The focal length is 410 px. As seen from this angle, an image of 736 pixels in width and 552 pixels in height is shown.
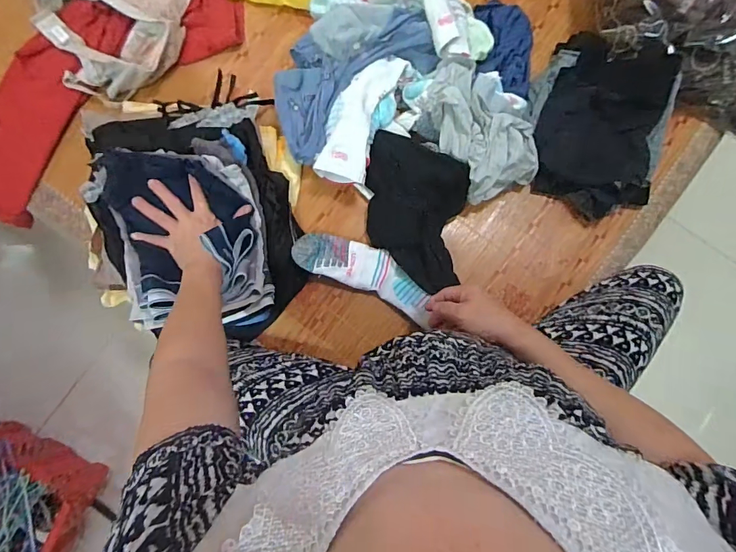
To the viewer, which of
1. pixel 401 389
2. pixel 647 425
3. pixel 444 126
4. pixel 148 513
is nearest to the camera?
pixel 148 513

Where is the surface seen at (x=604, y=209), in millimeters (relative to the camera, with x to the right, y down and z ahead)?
(379, -106, 663)

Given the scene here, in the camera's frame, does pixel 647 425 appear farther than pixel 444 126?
No

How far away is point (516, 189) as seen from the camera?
69.8cm

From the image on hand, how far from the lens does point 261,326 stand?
67.5 centimetres

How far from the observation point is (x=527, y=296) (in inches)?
27.25

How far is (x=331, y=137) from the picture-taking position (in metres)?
0.634

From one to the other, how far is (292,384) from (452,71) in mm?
523

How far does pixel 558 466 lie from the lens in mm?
249

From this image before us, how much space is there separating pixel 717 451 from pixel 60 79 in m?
2.123

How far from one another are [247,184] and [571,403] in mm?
526

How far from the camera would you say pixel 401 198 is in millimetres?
655

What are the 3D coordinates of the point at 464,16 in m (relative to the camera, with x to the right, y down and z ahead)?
(0.156, -0.422, 0.671)

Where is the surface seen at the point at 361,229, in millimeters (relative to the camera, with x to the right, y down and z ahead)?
(-12, -78, 698)

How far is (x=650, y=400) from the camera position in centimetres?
163.2

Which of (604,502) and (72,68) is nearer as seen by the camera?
(604,502)

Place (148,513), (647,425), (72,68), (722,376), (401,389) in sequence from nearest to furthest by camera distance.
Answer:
(148,513) < (401,389) < (647,425) < (72,68) < (722,376)

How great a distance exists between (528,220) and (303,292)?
40.2 cm

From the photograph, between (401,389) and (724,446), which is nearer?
(401,389)

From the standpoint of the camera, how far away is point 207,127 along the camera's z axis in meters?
0.649

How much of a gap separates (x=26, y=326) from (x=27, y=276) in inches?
6.85

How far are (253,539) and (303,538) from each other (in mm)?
28

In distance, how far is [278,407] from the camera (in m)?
0.575
